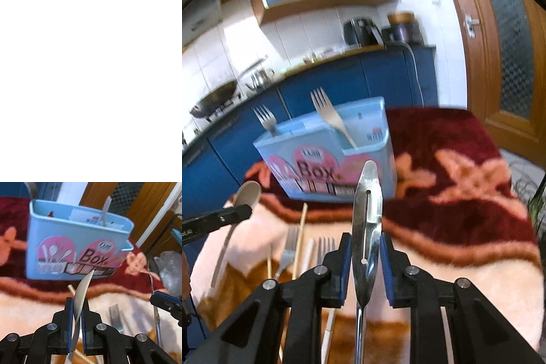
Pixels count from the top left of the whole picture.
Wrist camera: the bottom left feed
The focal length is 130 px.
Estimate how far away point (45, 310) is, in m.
0.170
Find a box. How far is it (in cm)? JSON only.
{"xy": [72, 241], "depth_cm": 16.4}
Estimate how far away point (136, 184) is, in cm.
106.5
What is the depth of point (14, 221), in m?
0.272
